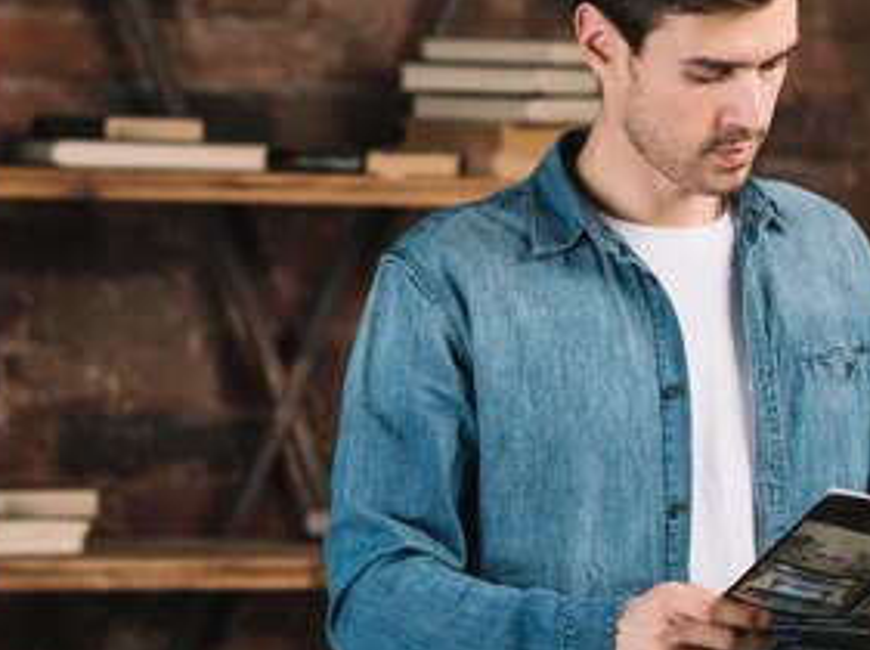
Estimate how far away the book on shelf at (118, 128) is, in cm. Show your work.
Edge pixels: (29, 128), (206, 129)
Actual size ≈ 20.3 cm
Apparent size = √((206 - 29)² + (129 - 128)²) = 177 px
Focal length ≈ 2990 px
Distance = focal length × actual size / apparent size = 2990 × 20.3 / 177 = 342.9 cm
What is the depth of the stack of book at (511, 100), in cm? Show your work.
Edge pixels: (399, 88), (597, 88)
Actual size ≈ 23.6 cm
Apparent size = 597 - 399 = 198 px
Distance = focal length × actual size / apparent size = 2990 × 23.6 / 198 = 356.4 cm
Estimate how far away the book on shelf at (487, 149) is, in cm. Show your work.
Edge pixels: (403, 141), (551, 147)
Actual size ≈ 17.5 cm
Apparent size = √((551 - 403)² + (147 - 141)²) = 148 px
Distance = focal length × actual size / apparent size = 2990 × 17.5 / 148 = 353.5 cm
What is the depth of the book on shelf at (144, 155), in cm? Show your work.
Edge pixels: (20, 152), (269, 159)
Actual size ≈ 28.6 cm
Apparent size = √((269 - 20)² + (159 - 152)²) = 249 px
Distance = focal length × actual size / apparent size = 2990 × 28.6 / 249 = 343.4 cm
